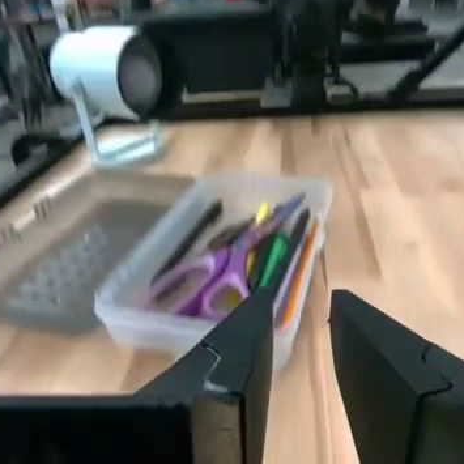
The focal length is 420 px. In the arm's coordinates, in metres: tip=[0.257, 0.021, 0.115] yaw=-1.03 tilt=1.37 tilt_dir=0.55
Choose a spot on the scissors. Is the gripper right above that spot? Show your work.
Scissors: at (216, 269)
Going straight down, the gripper lands: below the picture
Error right in the picture ~ -0.054 m
Error up in the picture ~ 0.175 m
Picture right, in the arm's axes = (cos(yaw), sin(yaw)) = (cos(-1.03), sin(-1.03)) = (0.515, -0.857)
Picture up, in the arm's axes = (-sin(yaw), cos(yaw)) = (0.857, 0.515)
Move = error right * picture right + error up * picture up = -0.054 * (0.515, -0.857) + 0.175 * (0.857, 0.515) = (0.122, 0.136) m
Target = tip + move = (0.257, 0.021) + (0.122, 0.136) = (0.379, 0.157) m
Length of the move = sqrt(0.122**2 + 0.136**2) = 0.183 m
Lined up (within 0.02 m)? 0.183 >= 0.02, so no
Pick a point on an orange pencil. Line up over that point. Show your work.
Orange pencil: at (313, 235)
Going straight down, the gripper lands: below the picture
Error right in the picture ~ 0.022 m
Error up in the picture ~ 0.207 m
Picture right, in the arm's axes = (cos(yaw), sin(yaw)) = (cos(-1.03), sin(-1.03)) = (0.515, -0.857)
Picture up, in the arm's axes = (-sin(yaw), cos(yaw)) = (0.857, 0.515)
Move = error right * picture right + error up * picture up = 0.022 * (0.515, -0.857) + 0.207 * (0.857, 0.515) = (0.189, 0.088) m
Target = tip + move = (0.257, 0.021) + (0.189, 0.088) = (0.446, 0.109) m
Length of the move = sqrt(0.189**2 + 0.088**2) = 0.208 m
Lined up before the move (within 0.02 m)? 0.208 >= 0.02, so no
